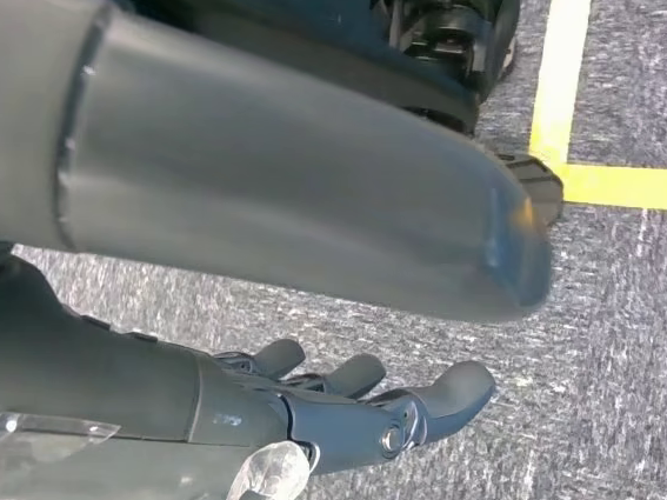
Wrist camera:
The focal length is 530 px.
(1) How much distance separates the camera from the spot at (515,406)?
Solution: 16.3 centimeters
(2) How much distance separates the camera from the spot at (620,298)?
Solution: 15.2 centimeters
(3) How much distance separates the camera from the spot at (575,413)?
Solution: 15.4 centimeters
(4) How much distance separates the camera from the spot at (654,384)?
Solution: 14.5 centimeters
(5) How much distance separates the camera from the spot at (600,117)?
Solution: 16.2 centimeters
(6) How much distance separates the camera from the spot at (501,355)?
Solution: 16.7 centimeters
